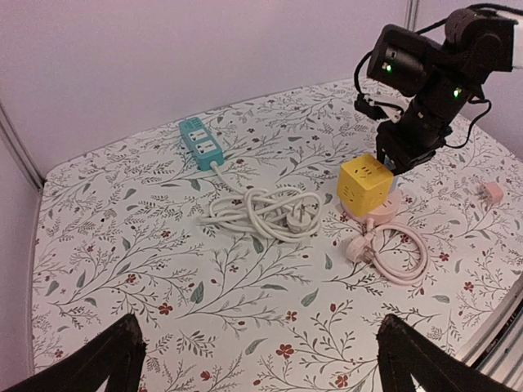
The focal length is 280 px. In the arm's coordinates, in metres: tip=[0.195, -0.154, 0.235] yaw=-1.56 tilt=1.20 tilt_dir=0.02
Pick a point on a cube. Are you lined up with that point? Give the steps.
Cube: at (368, 182)
Going straight down, the gripper lands at: (265, 383)
Gap right in the picture ~ 0.142 m
Gap up in the picture ~ 0.230 m
Picture right, in the arm's axes = (cos(yaw), sin(yaw)) = (cos(-1.56), sin(-1.56)) = (0.011, -1.000)
Picture up, in the arm's axes = (-sin(yaw), cos(yaw)) = (1.000, 0.011)
Move = gap right * picture right + gap up * picture up = 0.142 * (0.011, -1.000) + 0.230 * (1.000, 0.011) = (0.232, -0.139) m
Target = tip + move = (0.195, -0.154) + (0.232, -0.139) = (0.427, -0.293) m
Distance to move = sqrt(0.232**2 + (-0.139)**2) = 0.270 m
Lined up (within 0.02 m)? 0.270 >= 0.02, so no
